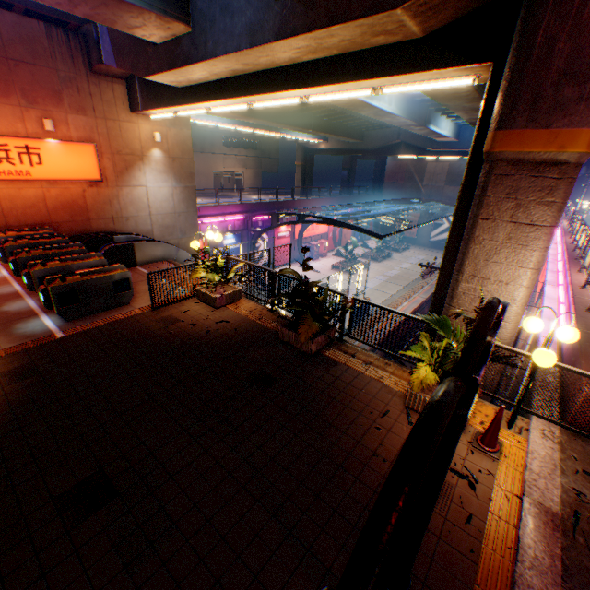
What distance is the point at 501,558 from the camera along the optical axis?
350 centimetres

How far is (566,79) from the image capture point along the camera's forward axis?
14.9 feet

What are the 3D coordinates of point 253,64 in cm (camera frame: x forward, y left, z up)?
(843, 120, 660)

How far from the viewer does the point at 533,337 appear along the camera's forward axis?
11.8 metres

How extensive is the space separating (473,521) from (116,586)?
4.29 metres

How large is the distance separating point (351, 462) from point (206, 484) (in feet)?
7.09

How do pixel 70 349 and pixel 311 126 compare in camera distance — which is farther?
pixel 311 126

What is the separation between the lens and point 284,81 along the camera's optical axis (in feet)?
28.4

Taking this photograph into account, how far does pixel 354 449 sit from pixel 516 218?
5.09 metres

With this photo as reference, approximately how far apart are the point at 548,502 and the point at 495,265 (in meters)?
3.95

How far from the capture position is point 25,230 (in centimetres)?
1234

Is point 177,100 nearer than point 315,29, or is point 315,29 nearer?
point 315,29

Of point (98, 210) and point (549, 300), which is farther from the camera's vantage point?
point (98, 210)

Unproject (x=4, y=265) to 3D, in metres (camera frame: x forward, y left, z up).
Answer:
(11.80, 11.64, 1.20)

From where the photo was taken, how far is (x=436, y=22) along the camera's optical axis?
5828mm

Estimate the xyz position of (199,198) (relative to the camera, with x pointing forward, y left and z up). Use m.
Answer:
(40.94, 13.24, 13.37)

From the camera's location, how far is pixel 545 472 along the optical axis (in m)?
4.51

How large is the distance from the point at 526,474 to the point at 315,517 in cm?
331

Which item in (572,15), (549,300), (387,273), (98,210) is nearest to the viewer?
(572,15)

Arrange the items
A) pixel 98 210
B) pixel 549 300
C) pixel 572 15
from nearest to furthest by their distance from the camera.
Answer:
pixel 572 15 < pixel 549 300 < pixel 98 210

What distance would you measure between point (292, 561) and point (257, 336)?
16.3 feet

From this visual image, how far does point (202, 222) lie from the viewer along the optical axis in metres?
23.7

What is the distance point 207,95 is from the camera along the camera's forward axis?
10.8 meters
